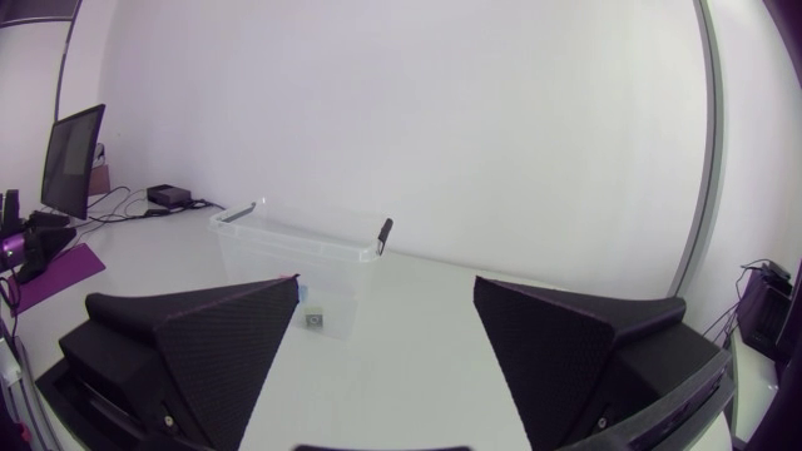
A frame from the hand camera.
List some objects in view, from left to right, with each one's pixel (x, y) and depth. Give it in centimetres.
- black power adapter: [166, 196], 87.7 cm
- small gray cube: [312, 321], 43.5 cm
- clear plastic storage box: [335, 253], 37.3 cm

